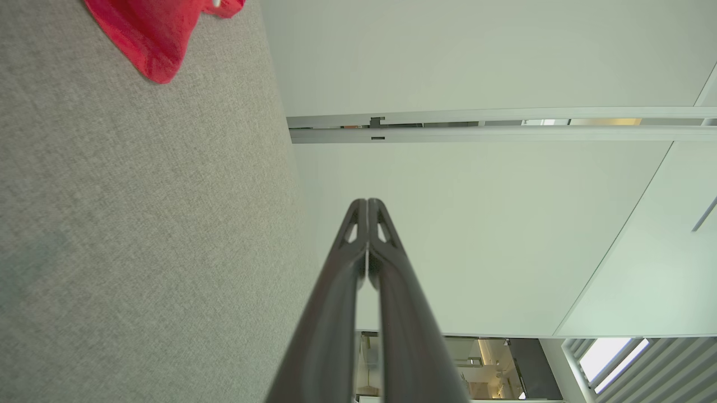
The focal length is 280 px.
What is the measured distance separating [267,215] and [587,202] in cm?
85.8

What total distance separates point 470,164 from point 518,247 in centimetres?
34.6

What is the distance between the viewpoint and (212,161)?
21.0 cm

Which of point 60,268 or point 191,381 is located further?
point 191,381

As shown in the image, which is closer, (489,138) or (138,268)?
(138,268)

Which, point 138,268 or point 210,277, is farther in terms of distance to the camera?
point 210,277

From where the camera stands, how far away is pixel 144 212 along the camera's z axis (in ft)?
0.503

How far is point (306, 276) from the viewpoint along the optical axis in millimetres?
437

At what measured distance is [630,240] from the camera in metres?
0.801

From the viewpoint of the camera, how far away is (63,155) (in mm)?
114

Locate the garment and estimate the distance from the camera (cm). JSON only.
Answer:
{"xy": [157, 40], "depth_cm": 14.3}

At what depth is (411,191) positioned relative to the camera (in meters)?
0.780

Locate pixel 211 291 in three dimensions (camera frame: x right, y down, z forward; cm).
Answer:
(-11.4, 7.7, 20.9)

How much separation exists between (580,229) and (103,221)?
3.392 ft

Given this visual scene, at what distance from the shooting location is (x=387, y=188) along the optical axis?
78.0 cm

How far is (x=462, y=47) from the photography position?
567mm

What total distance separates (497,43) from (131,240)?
2.232 ft

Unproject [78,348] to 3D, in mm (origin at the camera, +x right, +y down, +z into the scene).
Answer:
(-133, 74, 120)
